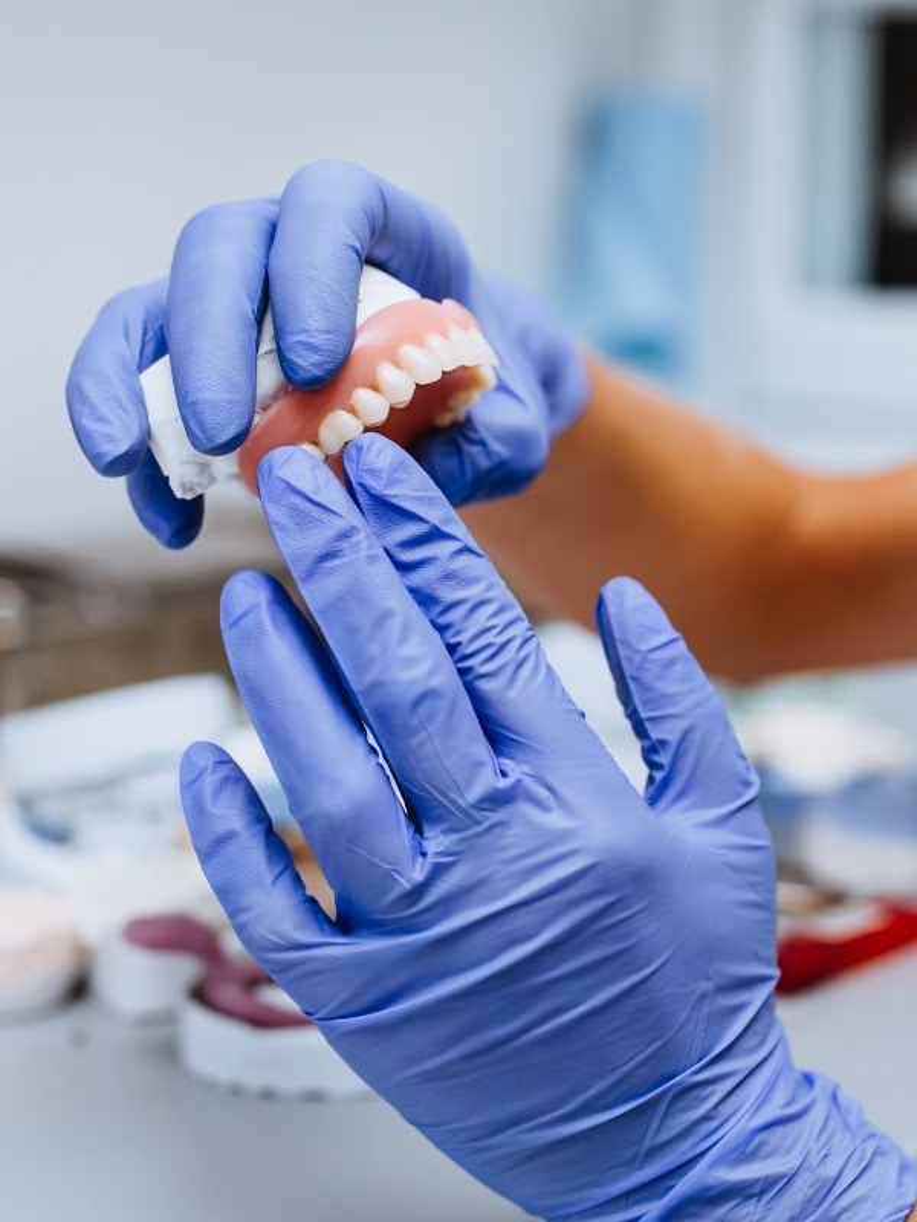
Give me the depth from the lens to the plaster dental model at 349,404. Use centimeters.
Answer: 51.5 centimeters
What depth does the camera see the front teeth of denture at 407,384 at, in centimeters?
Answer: 51.7 centimeters
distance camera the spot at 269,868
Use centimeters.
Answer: 48.6 centimeters
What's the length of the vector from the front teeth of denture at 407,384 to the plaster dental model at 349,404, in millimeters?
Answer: 14 millimeters
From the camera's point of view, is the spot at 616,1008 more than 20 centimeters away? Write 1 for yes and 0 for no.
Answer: 1
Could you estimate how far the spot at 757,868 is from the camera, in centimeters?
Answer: 51.0 centimeters
